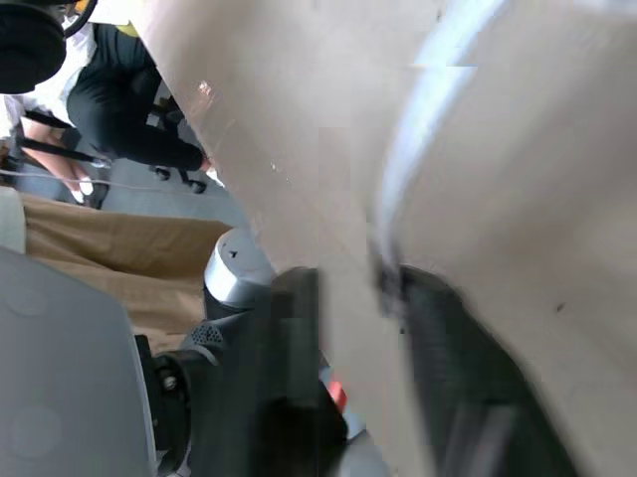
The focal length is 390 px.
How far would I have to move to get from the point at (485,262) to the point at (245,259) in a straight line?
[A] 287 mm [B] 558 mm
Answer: [A]
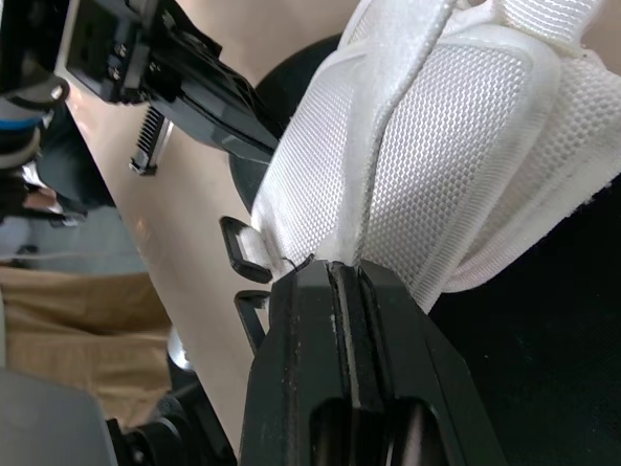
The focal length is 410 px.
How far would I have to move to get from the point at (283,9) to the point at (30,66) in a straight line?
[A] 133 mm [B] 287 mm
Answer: [A]
